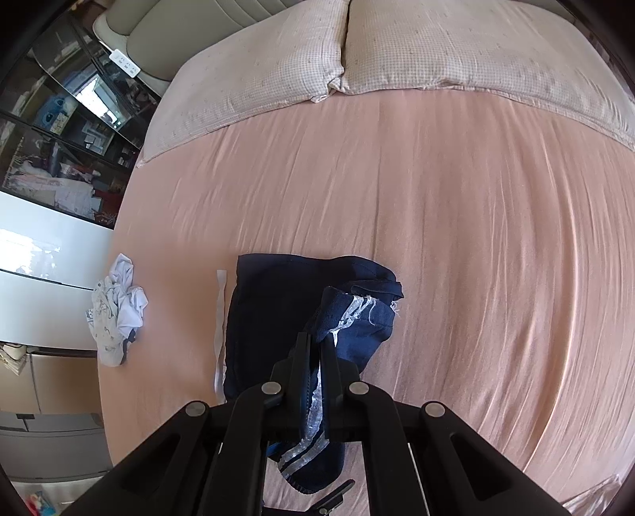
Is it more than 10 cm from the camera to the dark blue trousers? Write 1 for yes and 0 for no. 1
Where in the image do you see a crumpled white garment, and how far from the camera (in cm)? (117,306), 42.4 cm
